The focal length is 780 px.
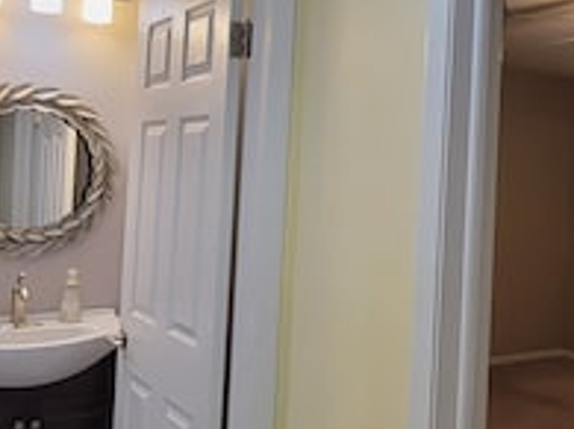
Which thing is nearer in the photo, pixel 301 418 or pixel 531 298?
pixel 301 418

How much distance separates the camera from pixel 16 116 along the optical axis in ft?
10.8

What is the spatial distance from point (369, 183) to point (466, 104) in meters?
0.32

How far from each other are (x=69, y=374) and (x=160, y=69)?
1131mm

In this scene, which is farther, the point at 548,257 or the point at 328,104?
the point at 548,257

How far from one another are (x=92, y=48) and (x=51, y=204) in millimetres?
663

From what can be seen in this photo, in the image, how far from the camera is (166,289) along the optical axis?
7.72 ft

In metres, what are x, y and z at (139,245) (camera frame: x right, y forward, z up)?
(-0.44, 2.57, -0.09)

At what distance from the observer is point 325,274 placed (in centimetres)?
181

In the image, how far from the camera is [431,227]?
1411mm

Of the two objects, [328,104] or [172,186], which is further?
[172,186]

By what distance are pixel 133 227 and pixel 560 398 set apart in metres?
3.88

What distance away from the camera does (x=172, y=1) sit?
2.42 meters

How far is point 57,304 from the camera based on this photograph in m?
3.41

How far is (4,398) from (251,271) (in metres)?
1.31

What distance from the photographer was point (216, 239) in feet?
6.72

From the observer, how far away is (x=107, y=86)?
3412 millimetres

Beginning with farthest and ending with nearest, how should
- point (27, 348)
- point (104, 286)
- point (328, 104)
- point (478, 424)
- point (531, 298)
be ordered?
point (531, 298), point (104, 286), point (27, 348), point (328, 104), point (478, 424)

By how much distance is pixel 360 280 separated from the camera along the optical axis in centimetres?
166

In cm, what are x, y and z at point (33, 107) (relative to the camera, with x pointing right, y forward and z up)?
(-98, 332, 45)

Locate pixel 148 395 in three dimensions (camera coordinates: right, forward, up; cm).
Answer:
(-38, 247, -52)

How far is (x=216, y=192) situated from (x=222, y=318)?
32 centimetres

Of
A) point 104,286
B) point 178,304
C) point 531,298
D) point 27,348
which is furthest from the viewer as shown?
point 531,298
